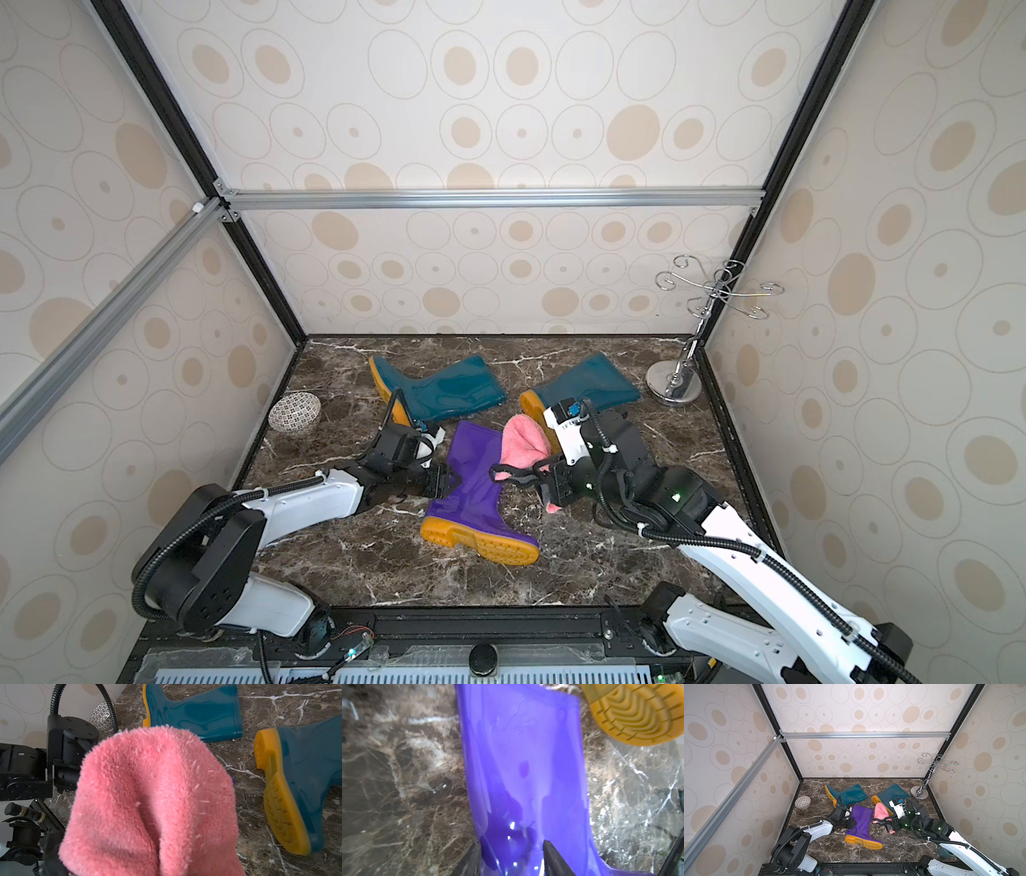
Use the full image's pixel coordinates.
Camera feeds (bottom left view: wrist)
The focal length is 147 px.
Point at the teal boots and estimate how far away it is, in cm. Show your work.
Pixel: (197, 715)
Edges: (145, 707), (240, 714)
Apparent size = √((240 − 145)² + (714 − 707)²) = 95 px
Real size ≈ 27.4 cm
Depth = focal length × real size / apparent size = 147 × 27.4 / 95 = 42.4 cm
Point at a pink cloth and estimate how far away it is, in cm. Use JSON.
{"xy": [152, 804], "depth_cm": 7.4}
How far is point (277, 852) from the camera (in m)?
0.273
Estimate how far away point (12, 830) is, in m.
0.342
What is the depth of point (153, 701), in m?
0.458
